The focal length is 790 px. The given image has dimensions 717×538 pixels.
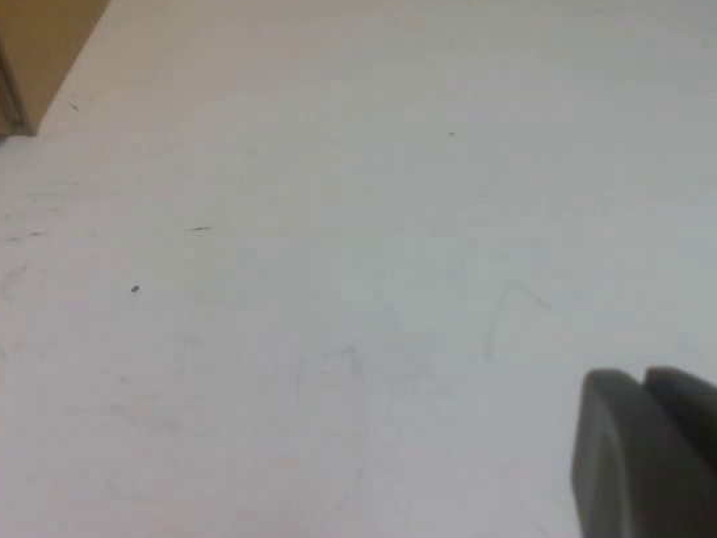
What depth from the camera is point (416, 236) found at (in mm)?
359

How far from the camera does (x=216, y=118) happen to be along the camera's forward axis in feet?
1.490

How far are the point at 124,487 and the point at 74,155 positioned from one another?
0.752 feet

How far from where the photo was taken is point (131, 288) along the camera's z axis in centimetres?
34.1

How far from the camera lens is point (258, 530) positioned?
247 millimetres

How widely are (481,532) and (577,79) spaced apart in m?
0.305

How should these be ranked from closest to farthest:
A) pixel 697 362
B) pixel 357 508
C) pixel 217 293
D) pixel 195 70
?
pixel 357 508 → pixel 697 362 → pixel 217 293 → pixel 195 70

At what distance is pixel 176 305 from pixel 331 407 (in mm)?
89

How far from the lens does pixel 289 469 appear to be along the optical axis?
0.265 m

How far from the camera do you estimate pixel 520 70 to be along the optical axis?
0.478 meters

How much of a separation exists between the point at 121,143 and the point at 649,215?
0.904 ft

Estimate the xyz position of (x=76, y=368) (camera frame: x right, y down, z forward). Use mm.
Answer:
(-110, 39, 306)

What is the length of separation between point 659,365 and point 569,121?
0.177m

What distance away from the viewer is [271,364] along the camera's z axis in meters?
0.302

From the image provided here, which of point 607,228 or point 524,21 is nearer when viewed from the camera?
point 607,228

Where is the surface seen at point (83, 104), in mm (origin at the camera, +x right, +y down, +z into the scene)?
(-165, -99, 475)

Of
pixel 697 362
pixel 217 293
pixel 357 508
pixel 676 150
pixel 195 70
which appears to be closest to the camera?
pixel 357 508

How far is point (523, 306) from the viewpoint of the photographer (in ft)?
1.051

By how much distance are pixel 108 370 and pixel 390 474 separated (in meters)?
0.119

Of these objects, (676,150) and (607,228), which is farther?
(676,150)

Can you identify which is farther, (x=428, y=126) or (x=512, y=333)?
(x=428, y=126)

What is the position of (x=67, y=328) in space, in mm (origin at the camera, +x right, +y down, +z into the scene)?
(-120, 25, 324)

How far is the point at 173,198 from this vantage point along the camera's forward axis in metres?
0.393
